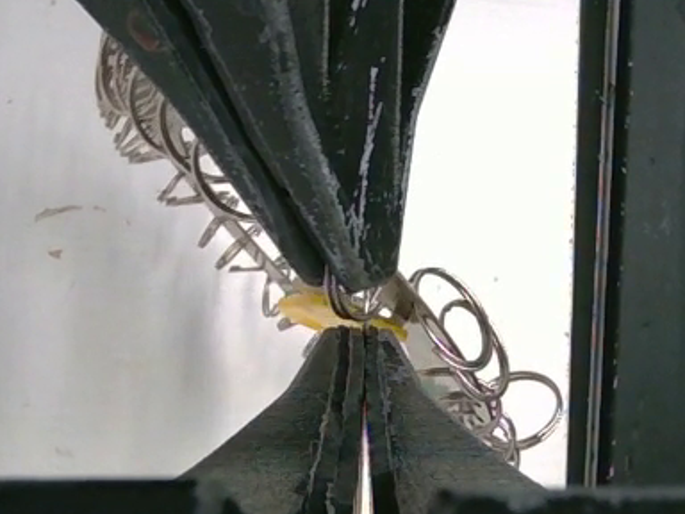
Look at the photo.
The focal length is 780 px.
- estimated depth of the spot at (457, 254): 353 millimeters.
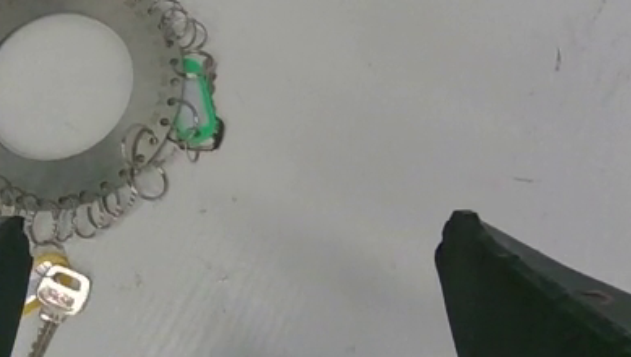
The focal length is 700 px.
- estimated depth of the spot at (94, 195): 352 millimeters.
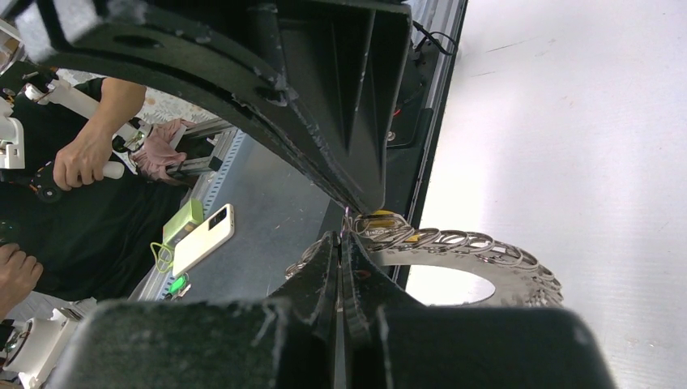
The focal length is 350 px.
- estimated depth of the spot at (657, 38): 344 millimeters.
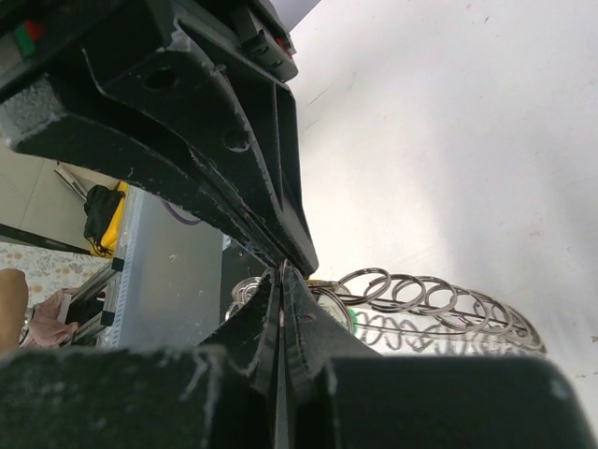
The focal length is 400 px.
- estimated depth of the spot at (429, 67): 423 millimeters.
